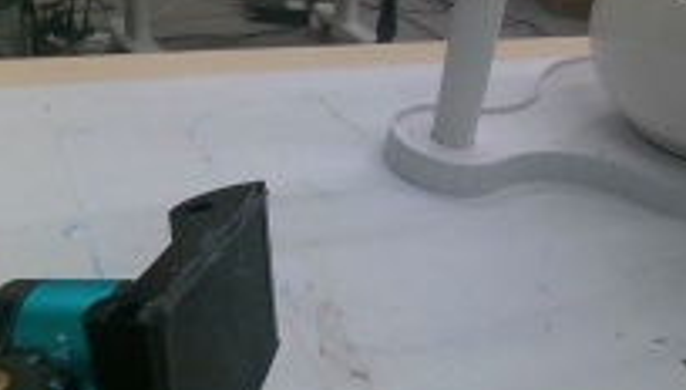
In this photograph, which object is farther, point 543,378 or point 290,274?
point 290,274

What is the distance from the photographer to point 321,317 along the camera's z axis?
0.242 meters

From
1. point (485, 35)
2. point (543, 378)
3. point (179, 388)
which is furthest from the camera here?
point (485, 35)

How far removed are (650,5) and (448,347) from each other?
0.580ft

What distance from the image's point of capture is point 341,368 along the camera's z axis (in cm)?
22.4

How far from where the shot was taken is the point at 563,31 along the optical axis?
2.436m

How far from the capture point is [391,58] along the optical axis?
0.437m

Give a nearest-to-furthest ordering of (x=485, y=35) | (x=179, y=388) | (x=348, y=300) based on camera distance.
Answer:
(x=179, y=388) < (x=348, y=300) < (x=485, y=35)

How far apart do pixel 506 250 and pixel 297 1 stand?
2028 millimetres

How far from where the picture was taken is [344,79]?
404 millimetres

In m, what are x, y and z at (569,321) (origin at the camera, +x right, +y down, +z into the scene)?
(0.081, 0.045, 0.251)

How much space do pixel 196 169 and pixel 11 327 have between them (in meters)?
0.229

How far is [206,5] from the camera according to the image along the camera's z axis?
2231 millimetres

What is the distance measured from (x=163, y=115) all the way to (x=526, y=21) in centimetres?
230.8

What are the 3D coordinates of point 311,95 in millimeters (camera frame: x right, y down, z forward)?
(-15, -50, 380)

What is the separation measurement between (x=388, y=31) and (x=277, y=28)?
94.0cm

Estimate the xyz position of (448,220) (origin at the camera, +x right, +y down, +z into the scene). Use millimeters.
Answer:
(44, 11, 299)

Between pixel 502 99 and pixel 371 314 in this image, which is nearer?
pixel 371 314

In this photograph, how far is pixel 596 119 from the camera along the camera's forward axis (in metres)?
0.364

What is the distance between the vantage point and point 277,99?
37.3cm

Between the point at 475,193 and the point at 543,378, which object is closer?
the point at 543,378

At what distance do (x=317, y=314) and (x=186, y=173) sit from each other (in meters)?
0.097

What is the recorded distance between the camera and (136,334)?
7.3 centimetres
